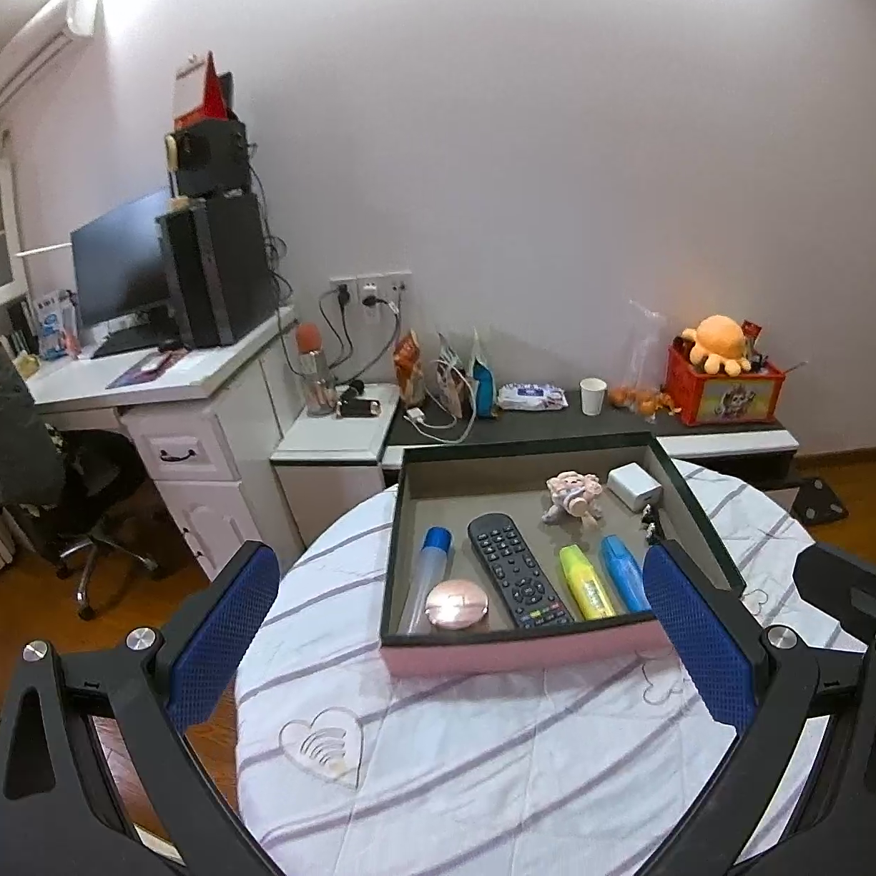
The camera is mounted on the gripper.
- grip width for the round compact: 4.5 cm
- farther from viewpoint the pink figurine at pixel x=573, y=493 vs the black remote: the pink figurine
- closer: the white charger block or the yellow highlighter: the yellow highlighter
